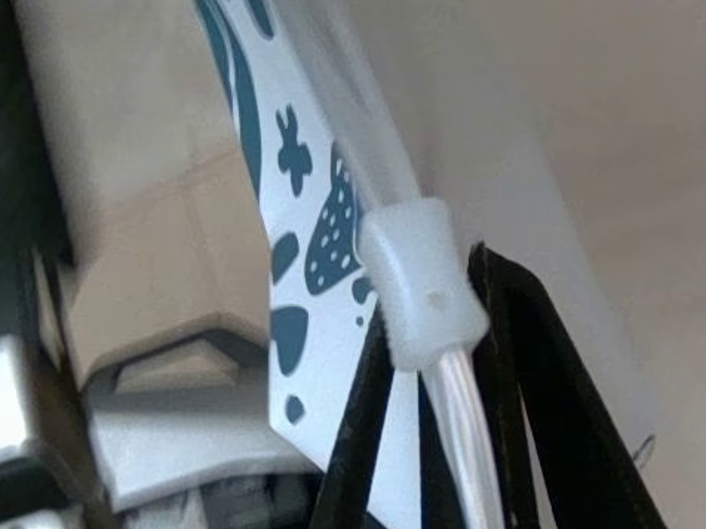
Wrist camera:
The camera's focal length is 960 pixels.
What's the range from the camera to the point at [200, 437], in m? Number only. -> 0.810
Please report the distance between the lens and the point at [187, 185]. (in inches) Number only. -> 47.2
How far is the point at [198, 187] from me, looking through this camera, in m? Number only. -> 1.192
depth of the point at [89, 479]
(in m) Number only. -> 0.470
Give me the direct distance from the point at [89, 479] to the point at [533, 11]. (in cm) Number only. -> 33.2
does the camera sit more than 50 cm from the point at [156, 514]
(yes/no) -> Yes.
